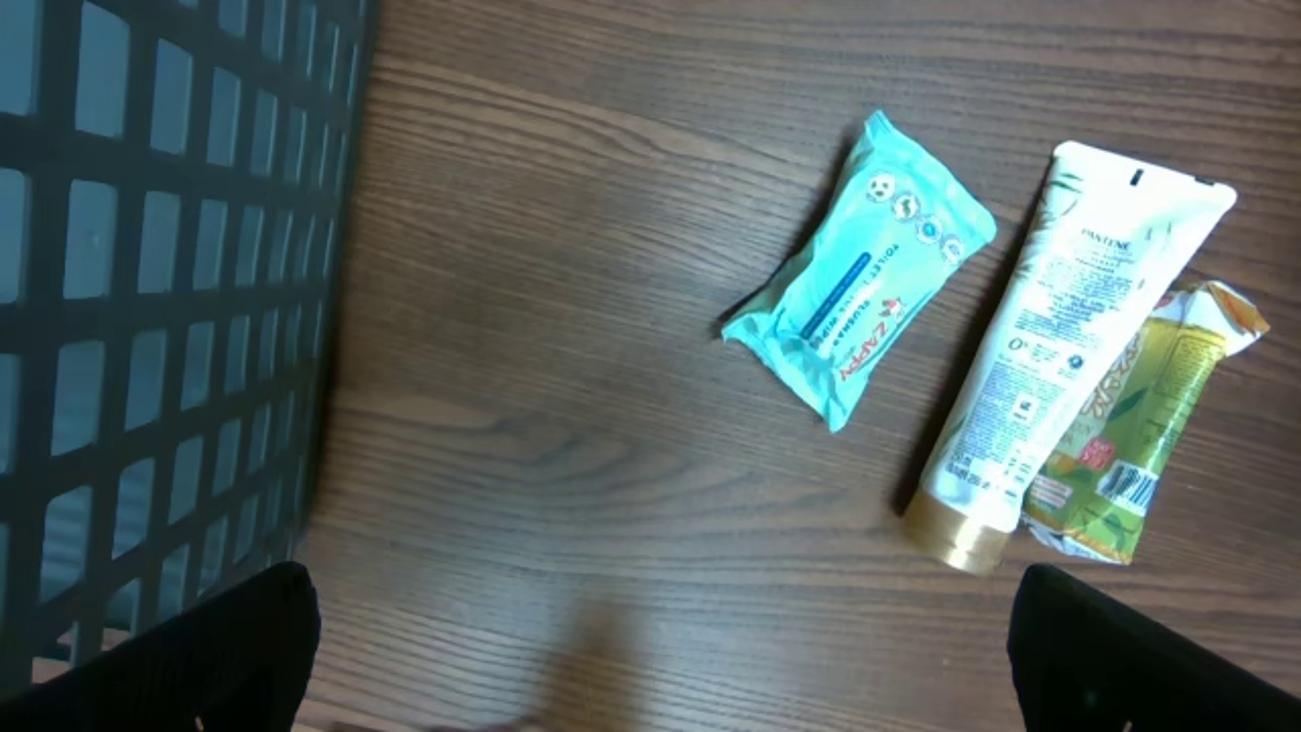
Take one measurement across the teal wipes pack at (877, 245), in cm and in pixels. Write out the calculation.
Physical size: about 12.4 cm
Endpoints: (776, 373), (942, 164)
Size in pixels = sqrt((942 - 776)^2 + (373 - 164)^2) = 267 px
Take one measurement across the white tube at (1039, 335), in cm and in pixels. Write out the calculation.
Physical size: about 21.0 cm
Endpoints: (910, 533), (1152, 164)
Size in pixels = sqrt((1152 - 910)^2 + (533 - 164)^2) = 441 px
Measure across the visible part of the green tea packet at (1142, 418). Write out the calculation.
Physical size: about 14.1 cm
Endpoints: (1063, 552), (1223, 283)
Size in pixels = sqrt((1223 - 1063)^2 + (552 - 283)^2) = 313 px
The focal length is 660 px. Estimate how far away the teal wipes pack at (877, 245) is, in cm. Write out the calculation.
Depth = focal length * physical size / size in pixels = 660 * 12.4 / 267 = 30.7 cm
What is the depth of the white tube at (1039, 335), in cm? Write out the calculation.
Depth = focal length * physical size / size in pixels = 660 * 21.0 / 441 = 31.4 cm
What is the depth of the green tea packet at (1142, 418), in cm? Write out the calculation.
Depth = focal length * physical size / size in pixels = 660 * 14.1 / 313 = 29.7 cm
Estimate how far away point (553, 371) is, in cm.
34.6
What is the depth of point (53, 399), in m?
0.147
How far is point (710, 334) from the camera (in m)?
0.342
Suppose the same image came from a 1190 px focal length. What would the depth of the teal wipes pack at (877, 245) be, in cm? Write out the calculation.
Depth = focal length * physical size / size in pixels = 1190 * 12.4 / 267 = 55.3 cm
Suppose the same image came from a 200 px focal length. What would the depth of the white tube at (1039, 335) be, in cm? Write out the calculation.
Depth = focal length * physical size / size in pixels = 200 * 21.0 / 441 = 9.5 cm
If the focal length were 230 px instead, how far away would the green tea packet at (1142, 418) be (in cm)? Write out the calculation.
Depth = focal length * physical size / size in pixels = 230 * 14.1 / 313 = 10.4 cm
